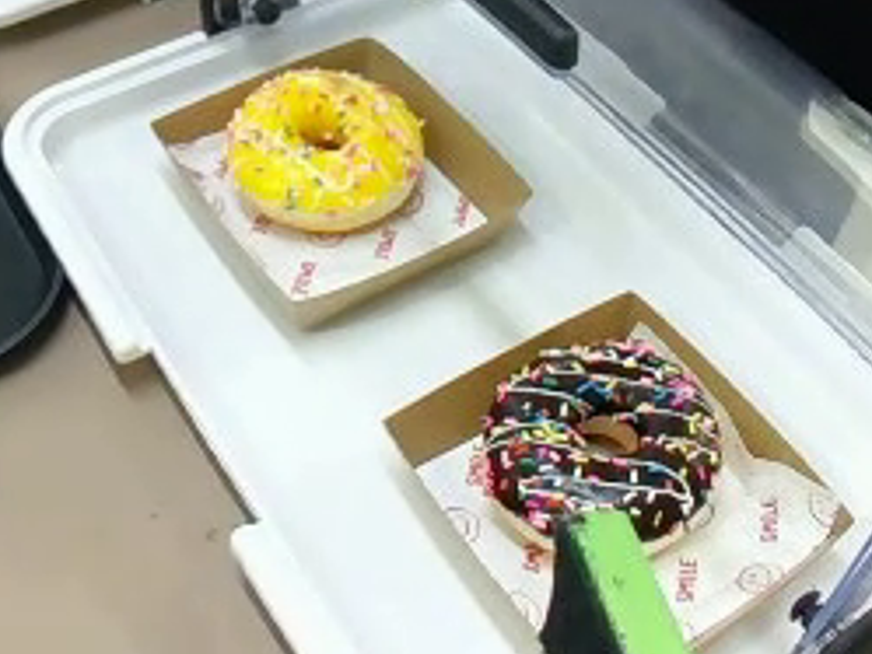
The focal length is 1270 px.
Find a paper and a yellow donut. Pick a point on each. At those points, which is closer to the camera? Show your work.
Paper: pixel (768, 522), depth ≈ 43.8 cm
Yellow donut: pixel (327, 148), depth ≈ 61.0 cm
Depths: 43.8 < 61.0
Closer: paper
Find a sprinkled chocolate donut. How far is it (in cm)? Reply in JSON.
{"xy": [607, 421], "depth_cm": 46.7}
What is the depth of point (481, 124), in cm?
64.7
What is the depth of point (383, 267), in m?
0.554
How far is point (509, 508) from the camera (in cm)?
45.1
